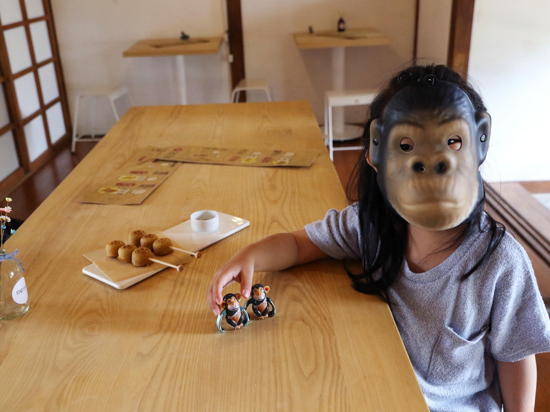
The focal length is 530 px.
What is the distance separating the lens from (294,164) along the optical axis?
5.45 ft

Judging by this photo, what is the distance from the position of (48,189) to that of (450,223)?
335cm

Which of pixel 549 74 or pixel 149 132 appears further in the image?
pixel 549 74

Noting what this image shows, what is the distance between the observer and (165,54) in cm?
395

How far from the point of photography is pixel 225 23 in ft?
15.0

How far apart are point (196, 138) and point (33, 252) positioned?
3.12ft

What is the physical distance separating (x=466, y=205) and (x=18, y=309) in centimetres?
78

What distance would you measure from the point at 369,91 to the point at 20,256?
9.84 ft

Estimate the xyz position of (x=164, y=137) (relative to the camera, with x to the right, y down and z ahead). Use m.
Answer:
(-0.43, -0.27, 2.04)

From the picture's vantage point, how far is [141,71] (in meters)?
4.74

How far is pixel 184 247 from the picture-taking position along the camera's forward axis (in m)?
1.16

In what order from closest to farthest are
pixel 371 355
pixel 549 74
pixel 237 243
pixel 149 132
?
pixel 371 355, pixel 237 243, pixel 149 132, pixel 549 74

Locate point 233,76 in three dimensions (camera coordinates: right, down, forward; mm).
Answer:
(-378, -1164, 4734)

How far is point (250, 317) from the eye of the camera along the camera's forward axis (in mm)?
915

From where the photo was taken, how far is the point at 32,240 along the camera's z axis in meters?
1.22

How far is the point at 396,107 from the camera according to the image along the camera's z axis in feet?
2.71

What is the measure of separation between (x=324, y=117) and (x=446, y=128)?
3.86 m

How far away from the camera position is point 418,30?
4.47 meters

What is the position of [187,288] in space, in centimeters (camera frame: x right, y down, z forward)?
(-17, 16, 101)

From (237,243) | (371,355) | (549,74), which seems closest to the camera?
(371,355)

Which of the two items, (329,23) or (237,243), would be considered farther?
(329,23)

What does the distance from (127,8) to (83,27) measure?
43 cm

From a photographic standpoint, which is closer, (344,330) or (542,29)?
(344,330)
